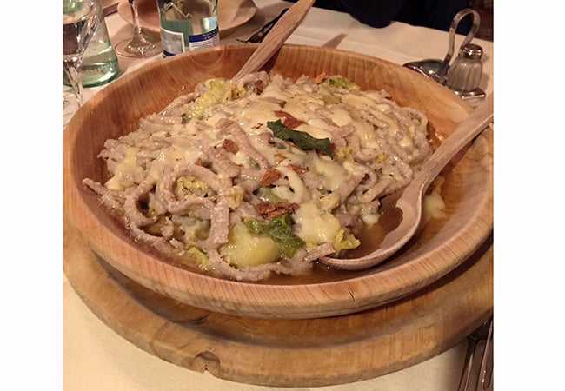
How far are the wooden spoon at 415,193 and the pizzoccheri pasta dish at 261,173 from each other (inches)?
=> roughly 4.9 inches
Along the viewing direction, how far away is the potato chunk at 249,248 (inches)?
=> roughly 22.9 inches
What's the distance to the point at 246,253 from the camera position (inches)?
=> roughly 22.8 inches
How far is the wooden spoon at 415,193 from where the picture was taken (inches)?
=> roughly 24.6 inches
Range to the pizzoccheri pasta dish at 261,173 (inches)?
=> roughly 24.0 inches
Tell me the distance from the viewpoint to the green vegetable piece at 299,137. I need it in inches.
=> roughly 24.3 inches
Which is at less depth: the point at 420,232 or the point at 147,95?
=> the point at 420,232
